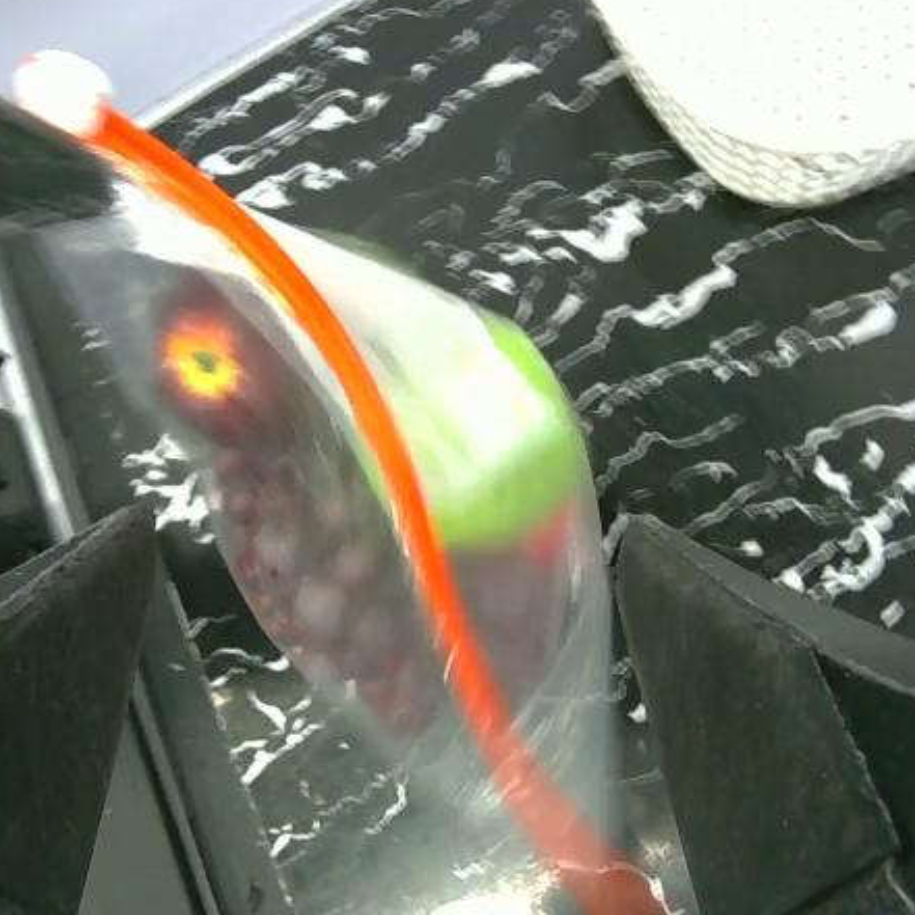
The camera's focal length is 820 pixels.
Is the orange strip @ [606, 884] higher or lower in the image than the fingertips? lower
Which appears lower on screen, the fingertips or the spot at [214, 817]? the spot at [214, 817]
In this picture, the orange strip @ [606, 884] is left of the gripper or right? right
